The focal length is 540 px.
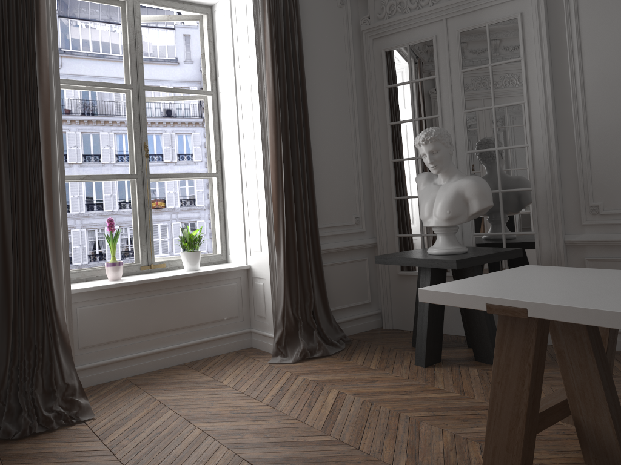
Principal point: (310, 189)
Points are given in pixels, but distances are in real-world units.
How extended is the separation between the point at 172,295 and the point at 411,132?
240cm

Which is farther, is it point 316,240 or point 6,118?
point 316,240

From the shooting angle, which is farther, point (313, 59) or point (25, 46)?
point (313, 59)

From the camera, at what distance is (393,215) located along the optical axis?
4761mm

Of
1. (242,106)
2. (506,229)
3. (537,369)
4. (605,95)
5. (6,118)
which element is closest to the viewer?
(537,369)

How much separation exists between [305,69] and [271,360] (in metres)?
2.40

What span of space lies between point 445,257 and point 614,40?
1.95 meters

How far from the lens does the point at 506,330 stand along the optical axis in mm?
2170

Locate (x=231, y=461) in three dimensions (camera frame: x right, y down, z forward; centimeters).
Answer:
(-37, 126, 248)

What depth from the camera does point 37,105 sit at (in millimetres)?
3287

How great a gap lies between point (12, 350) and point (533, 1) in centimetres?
423

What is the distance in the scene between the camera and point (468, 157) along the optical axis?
14.3ft

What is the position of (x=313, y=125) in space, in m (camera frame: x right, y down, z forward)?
(0.03, -0.55, 4.63)

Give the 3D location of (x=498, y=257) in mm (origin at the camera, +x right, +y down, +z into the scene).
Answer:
(1291, 472, 3686)

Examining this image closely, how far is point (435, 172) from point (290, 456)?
7.00ft

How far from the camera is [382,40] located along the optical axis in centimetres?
482

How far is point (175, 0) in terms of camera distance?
4.66 meters

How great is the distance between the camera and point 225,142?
4755 millimetres

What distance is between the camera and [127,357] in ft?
12.8

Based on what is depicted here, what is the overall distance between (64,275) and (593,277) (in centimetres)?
297

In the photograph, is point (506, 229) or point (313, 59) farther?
point (313, 59)

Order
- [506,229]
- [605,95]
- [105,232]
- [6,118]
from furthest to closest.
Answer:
[105,232] → [506,229] → [605,95] → [6,118]

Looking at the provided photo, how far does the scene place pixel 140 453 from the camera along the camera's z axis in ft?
8.62
